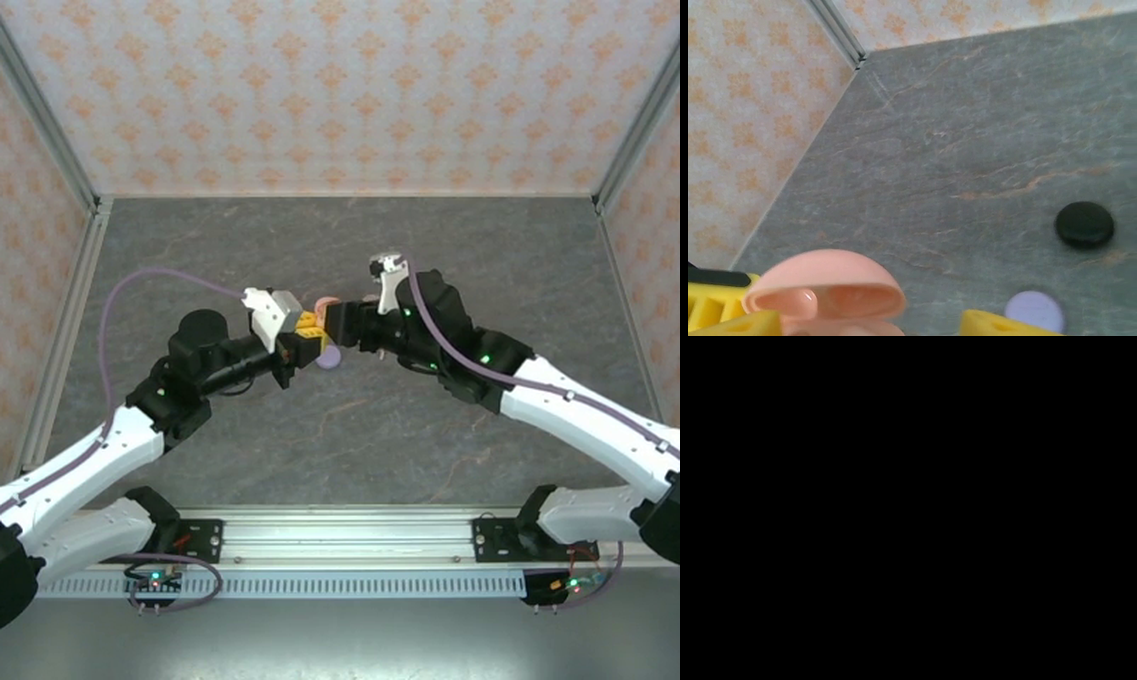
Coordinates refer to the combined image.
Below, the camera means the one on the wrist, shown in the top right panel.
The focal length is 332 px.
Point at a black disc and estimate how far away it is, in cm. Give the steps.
Pixel: (1084, 223)
Edge pixels: (1084, 202), (1084, 249)
Size in pixels = 249 - 202 = 47 px
Real size ≈ 4.6 cm
Depth = focal length · real size / size in pixels = 332 · 4.6 / 47 = 32.5 cm
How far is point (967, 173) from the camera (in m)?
0.44
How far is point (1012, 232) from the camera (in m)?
0.37
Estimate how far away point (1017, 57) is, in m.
0.50
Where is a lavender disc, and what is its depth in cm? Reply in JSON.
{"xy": [1035, 311], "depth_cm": 29.7}
